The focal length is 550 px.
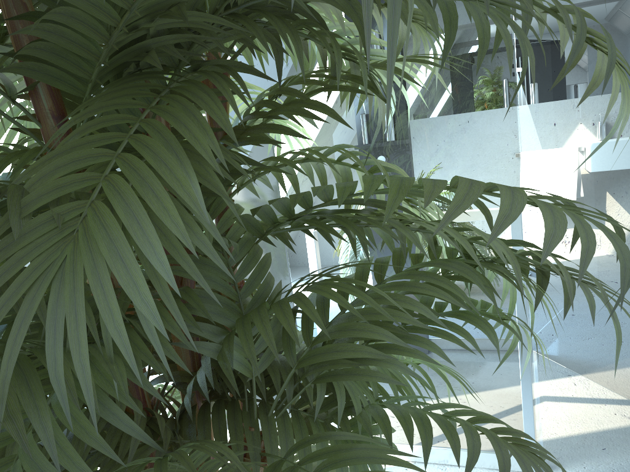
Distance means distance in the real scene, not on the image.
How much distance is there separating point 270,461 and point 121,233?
1.01ft

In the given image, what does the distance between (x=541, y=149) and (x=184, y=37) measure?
85.7 inches

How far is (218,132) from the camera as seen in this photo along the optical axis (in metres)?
0.62

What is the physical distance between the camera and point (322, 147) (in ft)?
2.12

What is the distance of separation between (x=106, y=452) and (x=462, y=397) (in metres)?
1.55

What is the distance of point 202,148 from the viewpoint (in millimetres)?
386

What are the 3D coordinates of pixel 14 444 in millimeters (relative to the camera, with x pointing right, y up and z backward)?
(-275, -190, -498)

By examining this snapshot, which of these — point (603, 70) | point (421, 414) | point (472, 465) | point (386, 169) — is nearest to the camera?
point (472, 465)

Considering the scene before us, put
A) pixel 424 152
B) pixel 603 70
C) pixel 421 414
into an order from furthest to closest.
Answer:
pixel 424 152 → pixel 603 70 → pixel 421 414

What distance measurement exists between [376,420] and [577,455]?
156 cm

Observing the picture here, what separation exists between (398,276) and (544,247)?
282 millimetres

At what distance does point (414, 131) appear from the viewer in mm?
1645

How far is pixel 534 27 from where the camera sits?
2.27 meters

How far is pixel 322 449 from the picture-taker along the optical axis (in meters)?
0.48

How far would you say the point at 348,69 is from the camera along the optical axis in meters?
0.68

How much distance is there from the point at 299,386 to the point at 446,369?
0.21 meters

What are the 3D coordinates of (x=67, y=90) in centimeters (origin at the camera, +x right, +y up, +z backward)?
(-21, 12, -45)

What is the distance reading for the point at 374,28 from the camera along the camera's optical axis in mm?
1628

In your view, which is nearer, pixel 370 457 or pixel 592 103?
pixel 370 457

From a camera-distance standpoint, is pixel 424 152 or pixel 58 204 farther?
pixel 424 152

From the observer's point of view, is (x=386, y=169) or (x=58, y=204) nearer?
(x=58, y=204)

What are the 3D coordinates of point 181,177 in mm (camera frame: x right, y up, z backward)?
(-87, 38, -357)

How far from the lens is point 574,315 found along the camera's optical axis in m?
2.30
